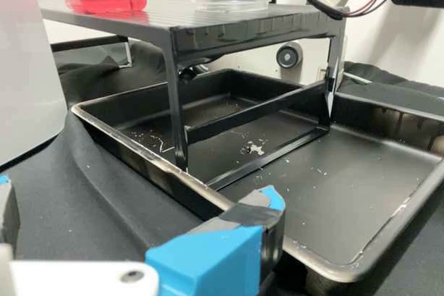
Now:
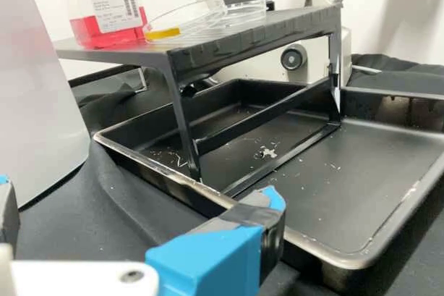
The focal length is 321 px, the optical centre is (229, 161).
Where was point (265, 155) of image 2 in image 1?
[252, 151]
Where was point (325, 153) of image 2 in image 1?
[313, 157]
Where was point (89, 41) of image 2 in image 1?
[80, 4]
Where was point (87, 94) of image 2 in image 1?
[66, 62]
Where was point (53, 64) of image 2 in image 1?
[36, 23]
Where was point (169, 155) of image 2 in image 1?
[151, 138]
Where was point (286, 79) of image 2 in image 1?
[279, 76]
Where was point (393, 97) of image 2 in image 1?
[384, 109]
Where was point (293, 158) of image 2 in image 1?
[280, 158]
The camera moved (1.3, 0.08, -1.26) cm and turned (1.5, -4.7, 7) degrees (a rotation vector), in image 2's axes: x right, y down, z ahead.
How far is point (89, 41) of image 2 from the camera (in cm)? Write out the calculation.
Same point in image 1: (80, 4)
Lens distortion: small
With the camera's turn undone = (80, 4) rotated by (-1.5, 4.7, -7) degrees = (96, 36)
Shift in x = 96 - 89 = 7 px, too small to triangulate
Depth by eye ~ 35.1 cm
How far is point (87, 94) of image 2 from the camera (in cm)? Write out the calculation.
Same point in image 1: (66, 62)
Lens distortion: small
With the camera's turn undone = (66, 62) rotated by (-1.5, 4.7, -7) degrees = (89, 93)
Shift in x = 89 - 87 = 2 px, too small to triangulate
Depth by eye ~ 71.0 cm
